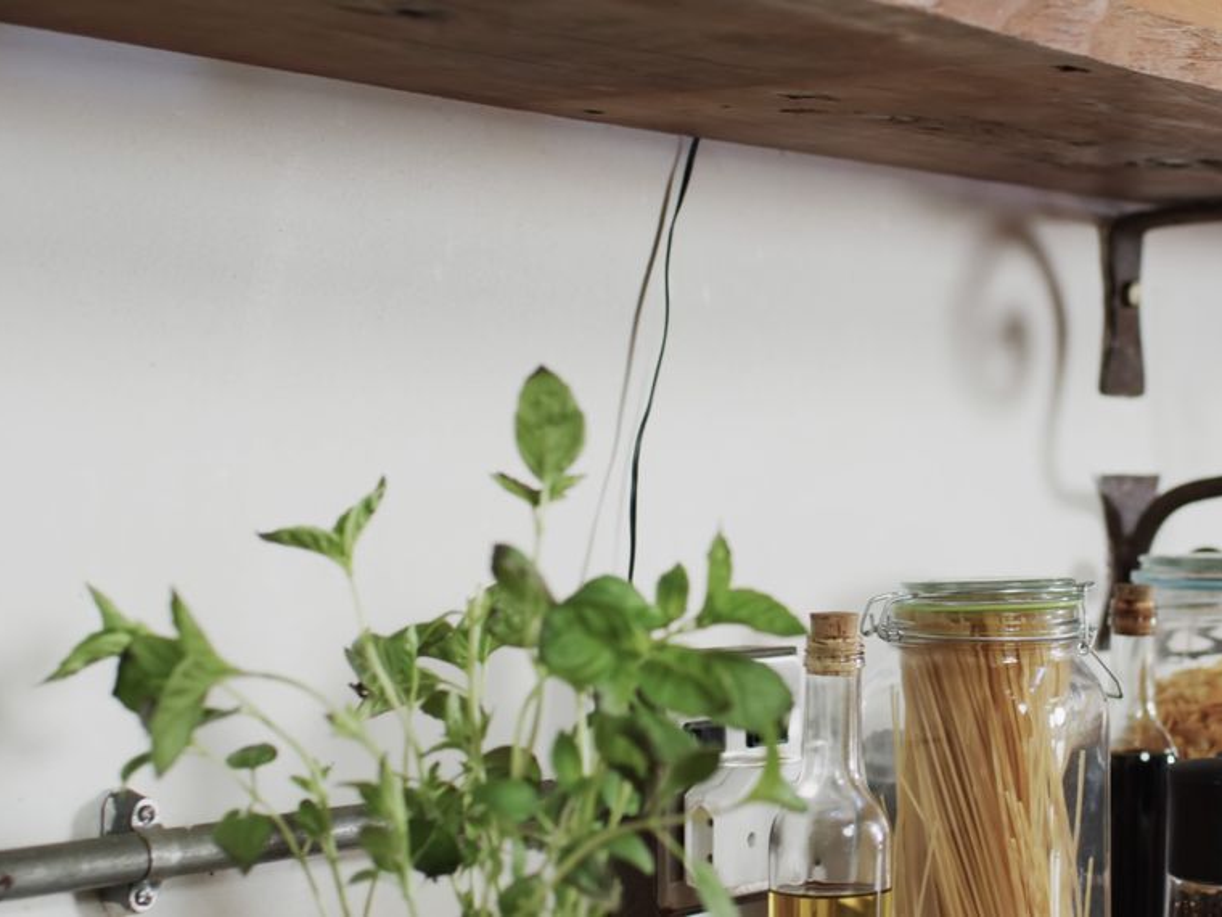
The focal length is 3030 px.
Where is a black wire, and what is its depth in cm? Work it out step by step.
Position in the image: (663, 349)
Edge pixels: (624, 575), (690, 137)
Size in pixels = √((690 − 624)² + (575 − 137)²) = 443 px
True size ≈ 21.3 cm
Depth = focal length × true size ÷ size in pixels = 3030 × 21.3 ÷ 443 = 145.7 cm
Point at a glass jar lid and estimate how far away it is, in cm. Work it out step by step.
Position in the image: (981, 610)
Edge pixels: (864, 613), (1086, 607)
Size in pixels = √((1086 − 864)² + (613 − 607)²) = 222 px
True size ≈ 10.2 cm
Depth = focal length × true size ÷ size in pixels = 3030 × 10.2 ÷ 222 = 139.2 cm
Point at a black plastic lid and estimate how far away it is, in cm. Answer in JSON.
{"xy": [1221, 821], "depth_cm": 139.5}
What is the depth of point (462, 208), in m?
1.39
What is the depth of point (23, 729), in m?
1.25
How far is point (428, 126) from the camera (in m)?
1.38
